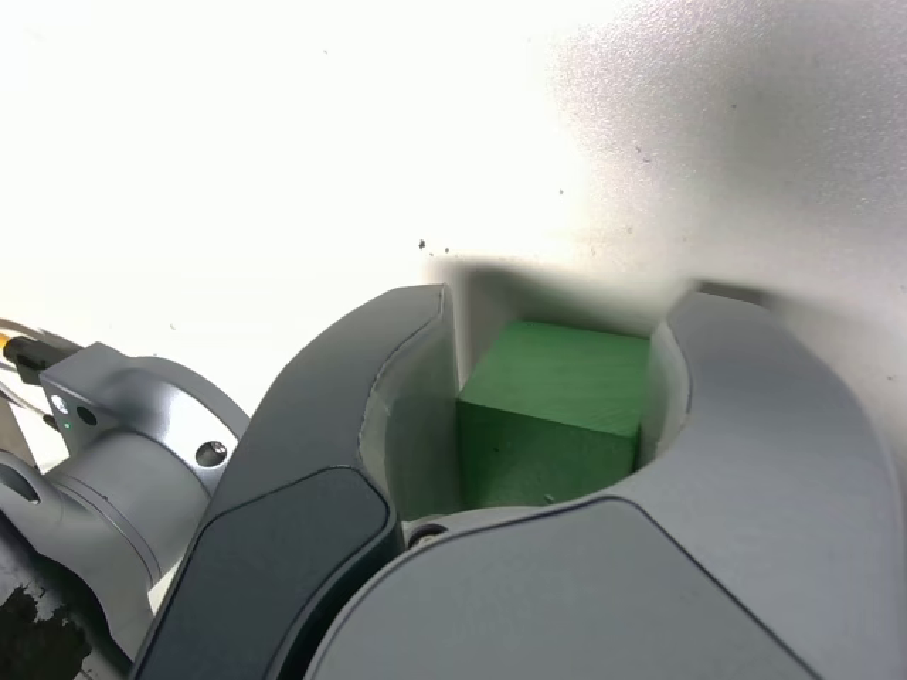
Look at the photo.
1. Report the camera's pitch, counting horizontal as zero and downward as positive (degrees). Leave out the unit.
50
